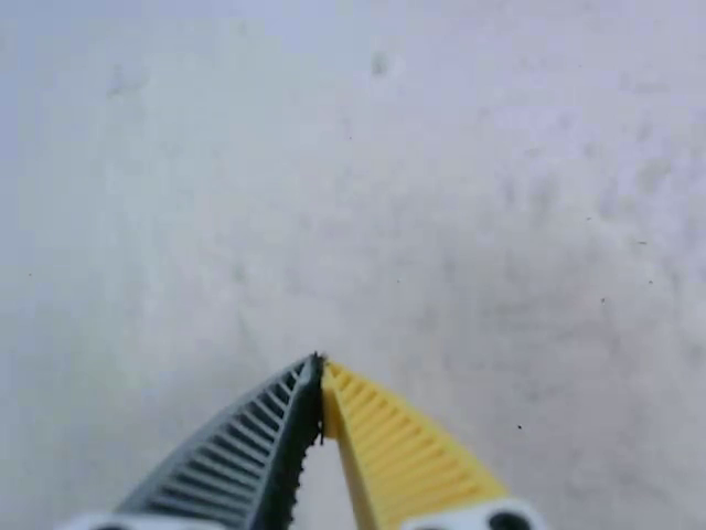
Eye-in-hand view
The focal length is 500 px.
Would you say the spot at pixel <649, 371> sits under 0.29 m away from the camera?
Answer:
Yes.
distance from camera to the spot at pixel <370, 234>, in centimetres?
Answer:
21.1 cm.
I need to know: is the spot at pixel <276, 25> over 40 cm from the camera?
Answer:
No.
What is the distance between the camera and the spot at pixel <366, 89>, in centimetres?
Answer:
25.3 cm.
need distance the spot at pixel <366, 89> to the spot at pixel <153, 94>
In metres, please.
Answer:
0.117 m.
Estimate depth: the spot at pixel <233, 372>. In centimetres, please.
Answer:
18.9 cm.
